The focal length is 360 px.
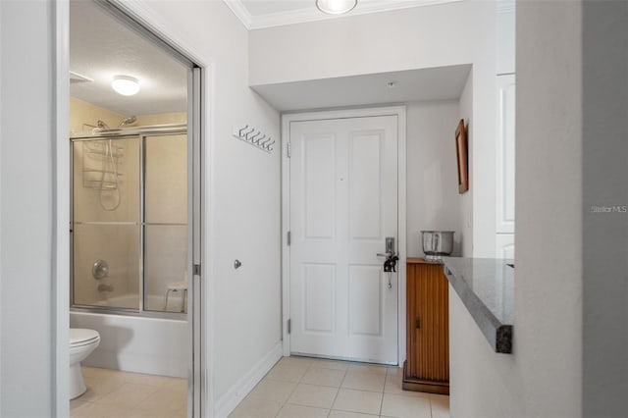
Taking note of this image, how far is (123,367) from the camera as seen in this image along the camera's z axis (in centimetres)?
287

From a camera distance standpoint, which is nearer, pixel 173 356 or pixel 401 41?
pixel 401 41

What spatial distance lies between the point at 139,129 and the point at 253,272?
1757mm

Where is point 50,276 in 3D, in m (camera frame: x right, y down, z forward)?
(-0.80, 0.21, 1.11)

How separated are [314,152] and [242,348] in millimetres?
1670

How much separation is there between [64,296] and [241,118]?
1604 millimetres

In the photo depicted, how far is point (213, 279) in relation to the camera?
81.4 inches

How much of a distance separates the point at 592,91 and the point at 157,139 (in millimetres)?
3428

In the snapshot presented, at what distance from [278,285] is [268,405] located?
1.03 meters

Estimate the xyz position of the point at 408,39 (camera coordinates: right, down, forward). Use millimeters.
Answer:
(599, -1070, 2291)

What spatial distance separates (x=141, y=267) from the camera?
3.22 meters

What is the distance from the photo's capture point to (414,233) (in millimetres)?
2973

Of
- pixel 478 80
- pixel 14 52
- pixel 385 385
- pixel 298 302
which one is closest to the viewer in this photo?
pixel 14 52

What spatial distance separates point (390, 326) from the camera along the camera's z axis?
9.81 ft

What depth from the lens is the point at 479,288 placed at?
2.93ft

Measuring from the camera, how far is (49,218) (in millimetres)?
1105

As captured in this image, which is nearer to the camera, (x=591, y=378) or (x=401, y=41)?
(x=591, y=378)

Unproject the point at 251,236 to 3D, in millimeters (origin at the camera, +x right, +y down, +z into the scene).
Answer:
(-444, 199, 2582)

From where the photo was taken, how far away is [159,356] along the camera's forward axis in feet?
9.19

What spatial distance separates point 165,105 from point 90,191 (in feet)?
3.62

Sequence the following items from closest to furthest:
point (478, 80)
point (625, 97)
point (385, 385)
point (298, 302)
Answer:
1. point (625, 97)
2. point (478, 80)
3. point (385, 385)
4. point (298, 302)

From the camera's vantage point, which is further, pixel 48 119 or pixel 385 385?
pixel 385 385

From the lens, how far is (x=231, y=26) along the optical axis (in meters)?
2.31
